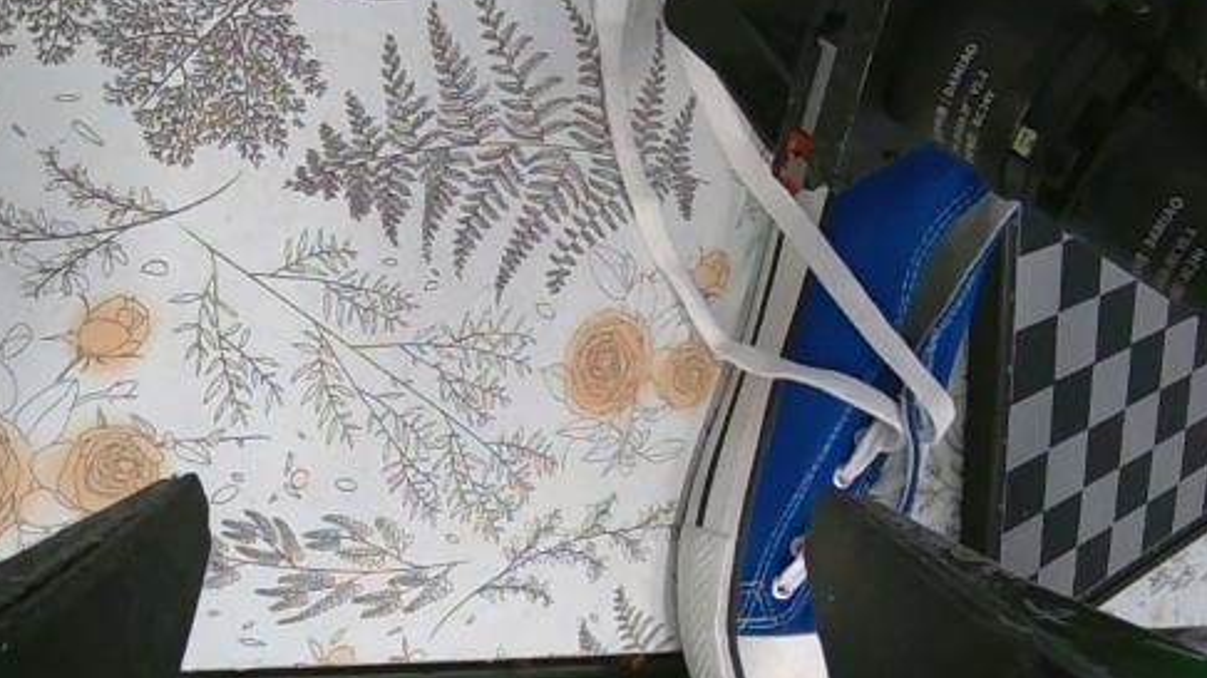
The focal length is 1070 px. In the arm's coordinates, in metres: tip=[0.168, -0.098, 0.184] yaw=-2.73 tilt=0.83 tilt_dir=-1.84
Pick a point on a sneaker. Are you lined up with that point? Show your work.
Sneaker: at (835, 403)
Going straight down, the gripper lands at: (145, 304)
Error right in the image ≈ 0.237 m
Error up in the image ≈ -0.057 m
Image right, in the arm's axes = (cos(yaw), sin(yaw)) = (cos(-2.73), sin(-2.73)) = (-0.916, -0.400)
Image up, in the arm's axes = (-sin(yaw), cos(yaw)) = (0.400, -0.916)
Move = error right × image right + error up × image up = 0.237 × (-0.916, -0.400) + (-0.057) × (0.400, -0.916) = (-0.240, -0.043) m
Target = tip + move = (0.168, -0.098) + (-0.240, -0.043) = (-0.072, -0.141) m
Length of the move = √((-0.240)² + (-0.043)²) = 0.244 m
Lined up (within 0.02 m)? 0.244 ≥ 0.02, so no
